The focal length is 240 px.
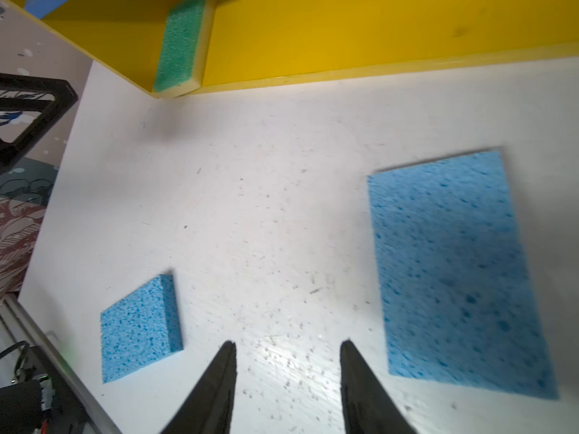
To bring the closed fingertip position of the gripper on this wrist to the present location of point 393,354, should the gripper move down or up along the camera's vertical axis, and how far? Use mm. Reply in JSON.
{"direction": "down", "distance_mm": 29}

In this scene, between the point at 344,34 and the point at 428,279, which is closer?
the point at 428,279

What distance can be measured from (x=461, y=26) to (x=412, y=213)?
124 mm

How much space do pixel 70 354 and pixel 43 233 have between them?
268 mm

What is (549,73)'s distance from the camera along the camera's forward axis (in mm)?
146

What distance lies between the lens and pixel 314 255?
198 mm

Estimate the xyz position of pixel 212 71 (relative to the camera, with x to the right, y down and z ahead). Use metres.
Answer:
(-0.092, -0.164, 0.289)

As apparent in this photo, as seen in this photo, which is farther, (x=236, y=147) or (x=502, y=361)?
(x=236, y=147)

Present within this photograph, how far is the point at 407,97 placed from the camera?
0.184 meters

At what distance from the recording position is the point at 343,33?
0.208 metres

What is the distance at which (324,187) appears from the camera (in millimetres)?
204

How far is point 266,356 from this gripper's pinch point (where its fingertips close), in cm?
12.4

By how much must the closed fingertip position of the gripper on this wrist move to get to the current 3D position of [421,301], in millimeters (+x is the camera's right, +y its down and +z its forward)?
(80, -2, 52)

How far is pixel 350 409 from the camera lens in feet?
0.268

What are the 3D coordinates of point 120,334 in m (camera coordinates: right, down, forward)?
(-0.191, 0.125, 0.278)

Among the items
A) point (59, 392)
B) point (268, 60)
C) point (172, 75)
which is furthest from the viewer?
point (59, 392)

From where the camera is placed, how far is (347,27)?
0.676 ft

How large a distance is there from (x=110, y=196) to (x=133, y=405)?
0.887 ft

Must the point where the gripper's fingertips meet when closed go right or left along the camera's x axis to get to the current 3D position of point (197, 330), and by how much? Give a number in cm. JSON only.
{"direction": "left", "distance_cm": 9.0}

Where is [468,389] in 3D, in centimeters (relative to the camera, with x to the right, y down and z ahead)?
(10.2, 9.2, 14.1)

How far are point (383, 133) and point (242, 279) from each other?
0.168 meters

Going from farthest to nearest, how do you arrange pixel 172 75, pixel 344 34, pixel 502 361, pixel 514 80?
pixel 172 75, pixel 344 34, pixel 514 80, pixel 502 361

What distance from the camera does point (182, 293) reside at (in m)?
0.263

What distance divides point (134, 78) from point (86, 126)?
235mm

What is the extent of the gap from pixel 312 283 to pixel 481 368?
108 mm

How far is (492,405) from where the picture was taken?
0.135 metres

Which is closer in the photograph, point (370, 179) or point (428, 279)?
point (428, 279)
